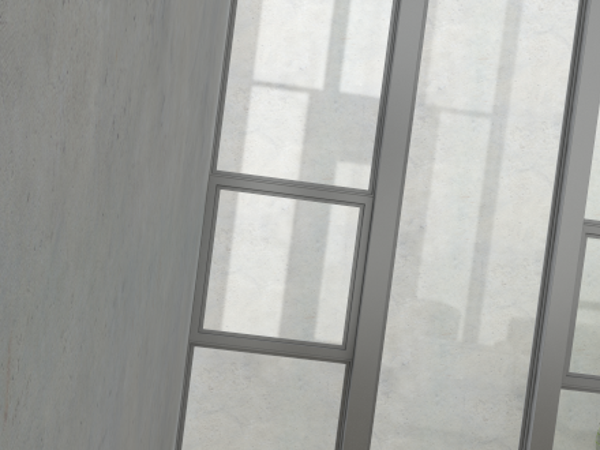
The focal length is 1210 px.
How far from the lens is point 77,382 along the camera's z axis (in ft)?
6.38

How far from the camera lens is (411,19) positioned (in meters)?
5.77

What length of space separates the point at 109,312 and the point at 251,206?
3606 mm

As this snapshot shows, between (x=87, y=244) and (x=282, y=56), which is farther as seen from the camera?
(x=282, y=56)

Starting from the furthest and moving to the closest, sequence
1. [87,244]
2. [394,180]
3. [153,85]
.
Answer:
1. [394,180]
2. [153,85]
3. [87,244]

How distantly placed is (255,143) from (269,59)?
0.41m

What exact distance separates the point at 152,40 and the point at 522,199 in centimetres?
376

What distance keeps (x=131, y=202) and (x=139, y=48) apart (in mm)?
340

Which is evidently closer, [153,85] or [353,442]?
[153,85]

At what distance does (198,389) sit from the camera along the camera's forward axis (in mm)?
5899

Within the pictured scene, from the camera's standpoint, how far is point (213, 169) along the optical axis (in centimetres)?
587

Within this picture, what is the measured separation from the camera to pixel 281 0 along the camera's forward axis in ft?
19.2

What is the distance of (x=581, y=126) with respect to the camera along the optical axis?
5.81 meters

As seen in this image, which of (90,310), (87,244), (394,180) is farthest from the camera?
(394,180)

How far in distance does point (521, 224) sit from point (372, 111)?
36.3 inches

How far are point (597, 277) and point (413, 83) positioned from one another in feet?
4.39

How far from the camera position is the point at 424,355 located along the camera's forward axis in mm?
5929

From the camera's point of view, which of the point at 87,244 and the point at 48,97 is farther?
the point at 87,244

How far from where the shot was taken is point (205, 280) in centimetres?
588

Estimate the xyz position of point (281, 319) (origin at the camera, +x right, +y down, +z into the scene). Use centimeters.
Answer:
(-9, 46, 590)

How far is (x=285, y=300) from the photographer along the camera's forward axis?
5.90 meters

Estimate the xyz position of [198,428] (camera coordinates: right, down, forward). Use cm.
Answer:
(-49, 99, 590)

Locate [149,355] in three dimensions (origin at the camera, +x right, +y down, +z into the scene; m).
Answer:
(-0.42, 0.37, 3.42)
